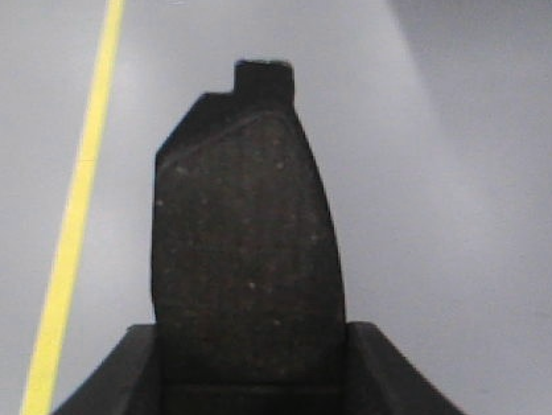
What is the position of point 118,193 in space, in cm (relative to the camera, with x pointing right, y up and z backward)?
(-41.6, 3.7, -170.3)

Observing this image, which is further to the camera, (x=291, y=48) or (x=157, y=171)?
(x=291, y=48)

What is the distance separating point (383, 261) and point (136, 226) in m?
0.61

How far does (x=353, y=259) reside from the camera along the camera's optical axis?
4.853ft

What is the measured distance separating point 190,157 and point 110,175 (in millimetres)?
1706

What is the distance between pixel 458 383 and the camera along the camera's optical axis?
1.24 meters

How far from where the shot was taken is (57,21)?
2.46 metres

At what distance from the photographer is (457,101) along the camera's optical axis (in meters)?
1.89

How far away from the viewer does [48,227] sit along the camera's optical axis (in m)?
1.63

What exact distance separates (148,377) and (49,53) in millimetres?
2390

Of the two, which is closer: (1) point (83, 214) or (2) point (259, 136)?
(2) point (259, 136)

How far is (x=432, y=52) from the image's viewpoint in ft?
6.87

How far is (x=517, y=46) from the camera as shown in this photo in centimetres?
207.1

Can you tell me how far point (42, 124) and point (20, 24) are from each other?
0.73 metres

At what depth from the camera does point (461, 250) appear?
1.48 meters

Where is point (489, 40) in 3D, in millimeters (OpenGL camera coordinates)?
(678, 534, -2118)

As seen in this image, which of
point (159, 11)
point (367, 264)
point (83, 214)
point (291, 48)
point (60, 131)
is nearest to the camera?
point (367, 264)

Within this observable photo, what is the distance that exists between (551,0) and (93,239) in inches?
67.88

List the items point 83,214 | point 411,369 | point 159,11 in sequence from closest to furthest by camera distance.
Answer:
point 411,369 < point 83,214 < point 159,11

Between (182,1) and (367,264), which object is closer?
(367,264)

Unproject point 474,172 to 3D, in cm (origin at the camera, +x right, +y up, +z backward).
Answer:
(49.8, 8.8, -166.2)

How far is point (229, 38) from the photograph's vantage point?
2257 mm

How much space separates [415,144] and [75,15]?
146.8 cm
